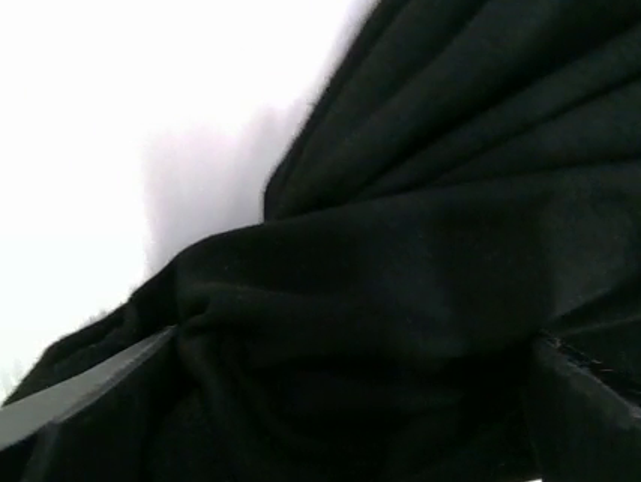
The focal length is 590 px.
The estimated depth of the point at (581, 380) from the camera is 9.3 cm.
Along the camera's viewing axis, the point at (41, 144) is 15.0 cm out.
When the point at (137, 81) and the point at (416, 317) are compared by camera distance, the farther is the point at (137, 81).
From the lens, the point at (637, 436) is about 7.0 cm away.
